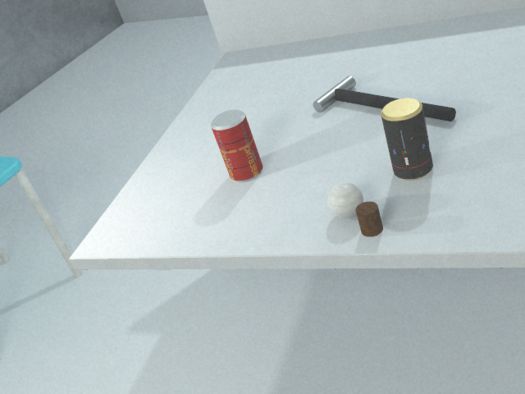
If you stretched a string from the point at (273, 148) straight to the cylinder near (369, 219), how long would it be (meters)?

0.38 m

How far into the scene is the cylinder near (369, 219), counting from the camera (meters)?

1.01 m

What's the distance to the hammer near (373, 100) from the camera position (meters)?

1.33 m

